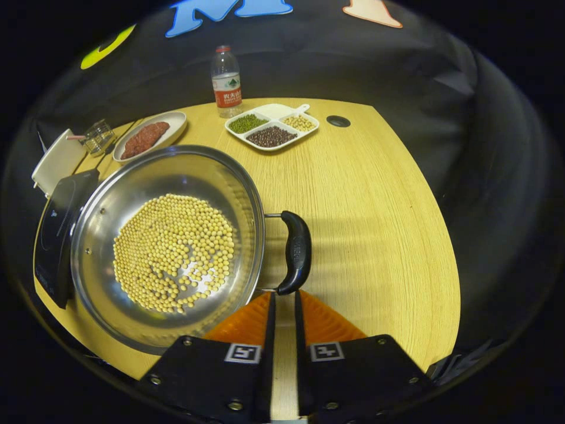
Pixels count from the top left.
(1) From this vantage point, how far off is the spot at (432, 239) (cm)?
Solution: Roughly 20.3 centimetres.
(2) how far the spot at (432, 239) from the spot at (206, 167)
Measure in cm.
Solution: Roughly 32.4 centimetres.
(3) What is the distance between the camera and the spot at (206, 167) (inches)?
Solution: Roughly 8.4 inches.
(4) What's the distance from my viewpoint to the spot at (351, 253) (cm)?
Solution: Roughly 20.1 centimetres.
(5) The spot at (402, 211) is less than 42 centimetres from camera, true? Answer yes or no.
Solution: Yes.
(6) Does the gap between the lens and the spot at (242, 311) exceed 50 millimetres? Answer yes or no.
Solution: Yes.
